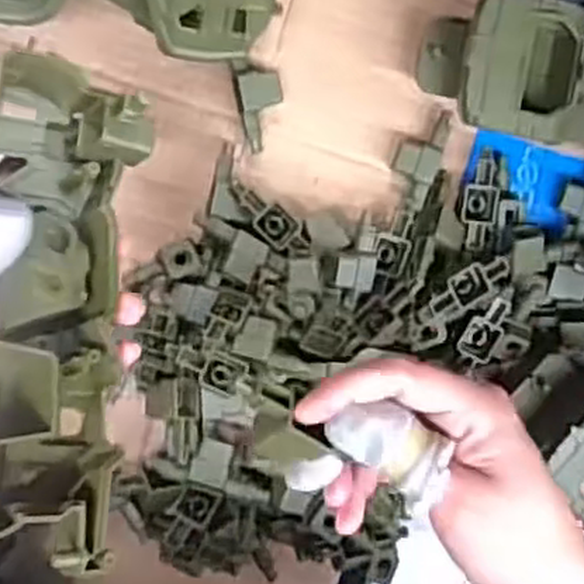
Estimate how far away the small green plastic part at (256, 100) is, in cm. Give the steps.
Endpoints: (240, 62), (259, 152)
Actual size ≈ 5.3 cm
Apparent size = √((259 - 240)² + (152 - 62)²) = 92 px
Focal length ≈ 870 px
Depth = focal length × actual size / apparent size = 870 × 5.3 / 92 = 50.1 cm
